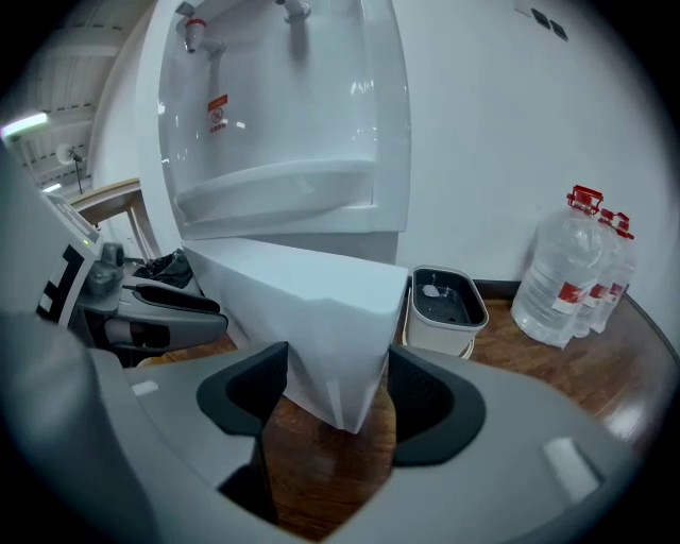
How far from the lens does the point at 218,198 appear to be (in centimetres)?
11.1

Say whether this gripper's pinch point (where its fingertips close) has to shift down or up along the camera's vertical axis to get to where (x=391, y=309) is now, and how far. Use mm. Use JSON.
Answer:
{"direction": "up", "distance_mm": 37}

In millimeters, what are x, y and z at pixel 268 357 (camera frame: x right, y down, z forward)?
(-35, 45, 69)

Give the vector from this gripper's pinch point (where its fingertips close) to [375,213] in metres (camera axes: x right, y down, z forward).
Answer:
(0.035, -0.095, 0.014)

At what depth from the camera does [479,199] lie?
39.0cm

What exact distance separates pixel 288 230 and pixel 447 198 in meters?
0.502

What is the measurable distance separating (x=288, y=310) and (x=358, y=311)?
0.122 ft

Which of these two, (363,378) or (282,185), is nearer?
(363,378)

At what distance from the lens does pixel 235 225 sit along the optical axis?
0.140m

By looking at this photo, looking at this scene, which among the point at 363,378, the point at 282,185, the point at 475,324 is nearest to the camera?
the point at 363,378

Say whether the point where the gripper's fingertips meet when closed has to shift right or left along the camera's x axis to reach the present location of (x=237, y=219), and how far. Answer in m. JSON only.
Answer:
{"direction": "left", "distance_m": 0.090}

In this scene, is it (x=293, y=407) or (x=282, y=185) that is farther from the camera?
(x=293, y=407)

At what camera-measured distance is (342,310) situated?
0.062 metres

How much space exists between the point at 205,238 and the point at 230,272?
0.396ft

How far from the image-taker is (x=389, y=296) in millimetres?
63

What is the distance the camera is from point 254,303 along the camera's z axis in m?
0.092

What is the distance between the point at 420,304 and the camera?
0.372m

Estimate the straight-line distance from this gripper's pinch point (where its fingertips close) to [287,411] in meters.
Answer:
0.317

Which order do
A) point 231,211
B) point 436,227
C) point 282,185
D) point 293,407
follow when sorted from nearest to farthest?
point 282,185
point 231,211
point 293,407
point 436,227

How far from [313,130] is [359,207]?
83 mm

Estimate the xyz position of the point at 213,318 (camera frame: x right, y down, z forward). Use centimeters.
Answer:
(-10.9, 4.5, 11.2)

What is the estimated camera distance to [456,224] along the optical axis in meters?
0.445

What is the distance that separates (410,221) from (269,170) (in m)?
0.469

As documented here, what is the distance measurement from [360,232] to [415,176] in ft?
1.363

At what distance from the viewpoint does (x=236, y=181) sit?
0.097 m

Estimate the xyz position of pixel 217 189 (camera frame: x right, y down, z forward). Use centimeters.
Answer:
(-9.8, -6.2, 10.2)

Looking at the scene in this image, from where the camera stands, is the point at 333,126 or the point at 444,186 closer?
the point at 333,126
